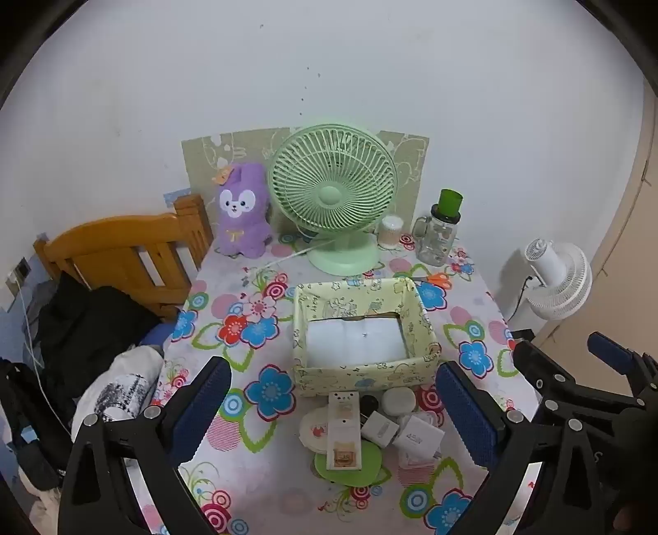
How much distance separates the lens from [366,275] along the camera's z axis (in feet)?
1.837

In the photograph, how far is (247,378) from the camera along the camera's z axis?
1.248ft

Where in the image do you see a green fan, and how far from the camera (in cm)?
(331, 193), 37.4 cm

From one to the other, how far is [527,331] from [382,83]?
1526 mm

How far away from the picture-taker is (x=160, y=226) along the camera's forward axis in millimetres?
563

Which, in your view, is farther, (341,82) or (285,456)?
(341,82)

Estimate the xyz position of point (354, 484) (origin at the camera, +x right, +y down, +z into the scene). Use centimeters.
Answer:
(3.2, 26.7, 26.5)

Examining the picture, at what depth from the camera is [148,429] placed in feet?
0.185

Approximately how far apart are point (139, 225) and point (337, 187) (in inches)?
23.17

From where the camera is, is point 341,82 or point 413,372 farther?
point 341,82

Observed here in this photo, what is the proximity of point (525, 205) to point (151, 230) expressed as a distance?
45.43 inches

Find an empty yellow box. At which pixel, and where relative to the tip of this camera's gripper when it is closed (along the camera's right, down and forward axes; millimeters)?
(362, 372), offset (40, 73, 175)

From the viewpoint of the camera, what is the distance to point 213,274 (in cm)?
55.1

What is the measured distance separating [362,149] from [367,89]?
0.237 m

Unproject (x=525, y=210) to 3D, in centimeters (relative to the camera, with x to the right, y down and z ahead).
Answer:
(64.6, -25.7, 62.7)

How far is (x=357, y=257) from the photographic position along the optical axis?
0.574m

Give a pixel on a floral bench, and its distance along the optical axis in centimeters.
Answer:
[230, 324], 45.5 centimeters

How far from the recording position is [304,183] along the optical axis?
370 mm

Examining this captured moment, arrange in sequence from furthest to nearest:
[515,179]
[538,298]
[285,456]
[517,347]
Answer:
[538,298], [515,179], [285,456], [517,347]

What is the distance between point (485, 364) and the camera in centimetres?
40.2
